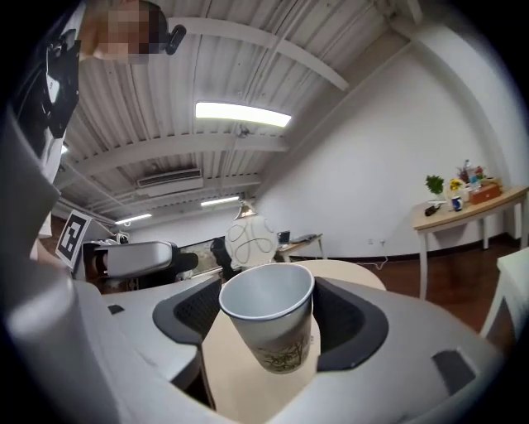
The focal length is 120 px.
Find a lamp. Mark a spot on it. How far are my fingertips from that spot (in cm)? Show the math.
Where the fingertips would meet: pixel (258, 273), depth ≈ 10.7 cm
Lamp: pixel (250, 242), depth ≈ 25.5 cm
Ahead = object depth − fingertip depth = 25.5 − 10.7 = 14.8 cm
Right of the fingertips ≈ -2.5 cm
Down from the fingertips ≈ 0.4 cm
Total distance = √(ahead² + right² + down²) = √(14.8² + (-2.5)² + 0.4²) = 15.0 cm
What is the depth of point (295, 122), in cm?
221.0
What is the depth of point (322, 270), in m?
0.66
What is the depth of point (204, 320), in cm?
6.5
